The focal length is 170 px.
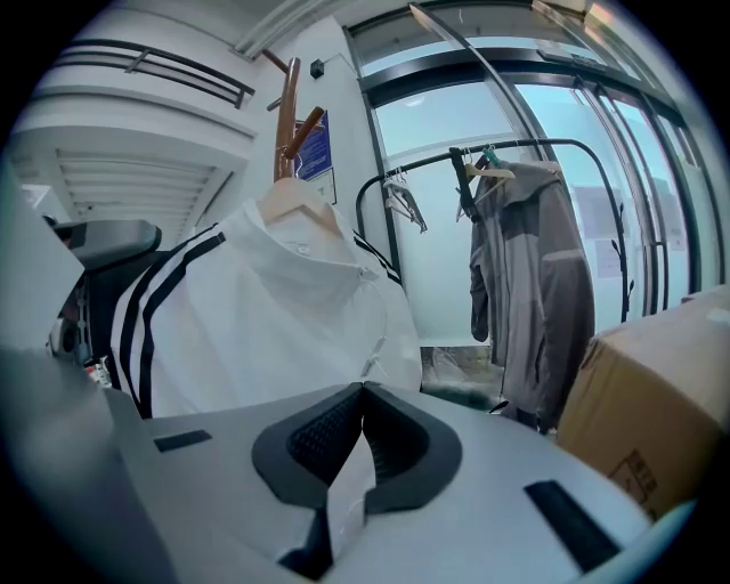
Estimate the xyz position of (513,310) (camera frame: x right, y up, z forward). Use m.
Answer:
(0.477, -0.053, 0.454)

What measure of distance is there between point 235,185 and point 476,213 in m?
1.908

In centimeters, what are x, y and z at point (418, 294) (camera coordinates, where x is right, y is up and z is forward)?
(30.4, -0.3, 97.7)

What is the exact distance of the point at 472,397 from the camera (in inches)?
39.41

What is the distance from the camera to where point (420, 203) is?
0.895 m

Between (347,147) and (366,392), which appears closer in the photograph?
(366,392)

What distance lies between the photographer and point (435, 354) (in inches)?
49.72

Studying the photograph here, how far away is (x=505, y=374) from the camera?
0.492m

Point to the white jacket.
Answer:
(275,309)

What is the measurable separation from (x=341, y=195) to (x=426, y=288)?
662 millimetres

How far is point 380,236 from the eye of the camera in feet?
2.889

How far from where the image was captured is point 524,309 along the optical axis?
0.413m

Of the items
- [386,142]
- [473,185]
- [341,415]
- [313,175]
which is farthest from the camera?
[386,142]

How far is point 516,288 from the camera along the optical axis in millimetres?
436

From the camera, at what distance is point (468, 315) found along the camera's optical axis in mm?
874

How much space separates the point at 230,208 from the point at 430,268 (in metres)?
1.803

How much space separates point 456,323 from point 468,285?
22.3 centimetres

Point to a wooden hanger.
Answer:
(291, 200)

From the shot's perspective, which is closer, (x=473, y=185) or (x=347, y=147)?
(x=473, y=185)
